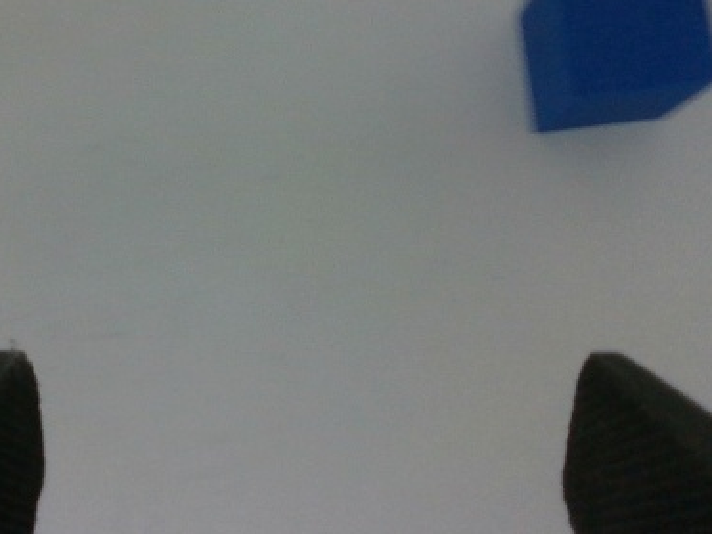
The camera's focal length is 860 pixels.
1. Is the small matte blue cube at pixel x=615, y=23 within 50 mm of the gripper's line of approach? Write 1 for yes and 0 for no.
0
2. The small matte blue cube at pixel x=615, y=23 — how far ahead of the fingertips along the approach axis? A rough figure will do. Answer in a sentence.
The small matte blue cube at pixel x=615, y=23 lies ahead of the gripper tips, along the gripper axis, by 19 cm.
